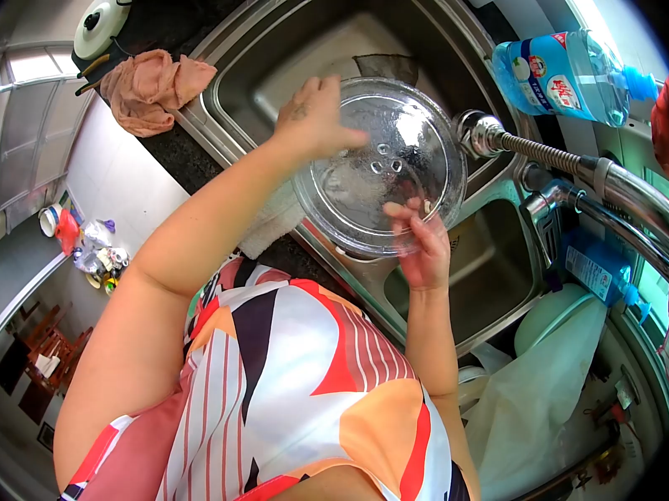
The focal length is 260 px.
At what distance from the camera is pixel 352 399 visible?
16.9 cm

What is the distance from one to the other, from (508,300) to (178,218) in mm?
687

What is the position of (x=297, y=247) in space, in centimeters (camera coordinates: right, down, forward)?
(-5.7, -0.4, 39.5)

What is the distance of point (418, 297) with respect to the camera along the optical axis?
351mm

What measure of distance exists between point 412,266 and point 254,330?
0.787 feet

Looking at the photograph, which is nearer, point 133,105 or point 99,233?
point 133,105

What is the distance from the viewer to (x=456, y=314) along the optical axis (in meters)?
0.596

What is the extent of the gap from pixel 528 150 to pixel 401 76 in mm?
397

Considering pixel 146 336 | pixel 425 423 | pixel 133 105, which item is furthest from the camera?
pixel 133 105

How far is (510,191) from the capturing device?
354mm

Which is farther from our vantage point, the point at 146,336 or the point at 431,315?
the point at 431,315

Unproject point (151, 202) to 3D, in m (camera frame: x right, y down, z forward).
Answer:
(-1.080, -0.292, 1.223)

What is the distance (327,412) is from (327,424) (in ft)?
0.036

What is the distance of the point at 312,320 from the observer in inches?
8.41

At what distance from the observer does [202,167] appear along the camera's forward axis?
1.070 feet

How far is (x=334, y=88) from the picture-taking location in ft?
0.803

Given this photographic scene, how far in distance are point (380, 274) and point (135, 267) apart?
36.7 centimetres

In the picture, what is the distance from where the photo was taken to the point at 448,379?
12.79 inches

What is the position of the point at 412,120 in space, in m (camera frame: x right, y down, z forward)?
(0.108, -0.177, 0.306)

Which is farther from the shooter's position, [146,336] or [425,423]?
[425,423]

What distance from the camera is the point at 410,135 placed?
307 mm

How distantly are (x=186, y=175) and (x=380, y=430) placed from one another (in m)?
0.402

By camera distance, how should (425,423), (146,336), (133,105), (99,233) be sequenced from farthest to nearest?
(99,233) > (133,105) > (425,423) > (146,336)
